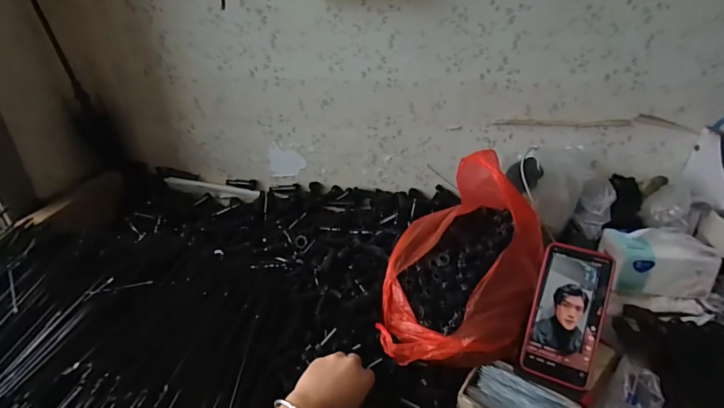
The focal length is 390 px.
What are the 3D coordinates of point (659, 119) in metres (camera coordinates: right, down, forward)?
(0.553, -0.156, 0.726)

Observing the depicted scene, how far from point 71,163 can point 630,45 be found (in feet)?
3.500

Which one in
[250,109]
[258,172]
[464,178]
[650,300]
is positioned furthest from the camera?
[258,172]

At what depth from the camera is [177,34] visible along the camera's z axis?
0.741m

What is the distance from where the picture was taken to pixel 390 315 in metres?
0.557

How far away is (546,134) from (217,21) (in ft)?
2.188

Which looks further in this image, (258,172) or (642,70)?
(258,172)

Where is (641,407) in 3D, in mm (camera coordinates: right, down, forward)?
(336, 244, 471)

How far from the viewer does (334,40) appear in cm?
72.8

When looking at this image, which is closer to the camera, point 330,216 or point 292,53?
point 292,53

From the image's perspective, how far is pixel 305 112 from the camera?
803 mm

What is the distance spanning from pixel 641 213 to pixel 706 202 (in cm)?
10.8

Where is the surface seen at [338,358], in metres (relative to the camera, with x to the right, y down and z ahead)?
(-0.027, 0.180, 0.455)

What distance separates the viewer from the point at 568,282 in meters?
0.490

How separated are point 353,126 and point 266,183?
246 mm

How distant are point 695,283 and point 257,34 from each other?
0.860 meters

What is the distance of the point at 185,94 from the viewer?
0.799 meters

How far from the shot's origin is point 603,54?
27.59 inches

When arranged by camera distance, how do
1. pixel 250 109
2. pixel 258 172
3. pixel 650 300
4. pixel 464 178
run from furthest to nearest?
pixel 258 172 > pixel 250 109 > pixel 650 300 > pixel 464 178

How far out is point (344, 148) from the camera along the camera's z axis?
2.742 ft

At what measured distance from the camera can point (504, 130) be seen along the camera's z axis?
0.781 meters

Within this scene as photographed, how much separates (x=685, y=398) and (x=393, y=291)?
39.8cm
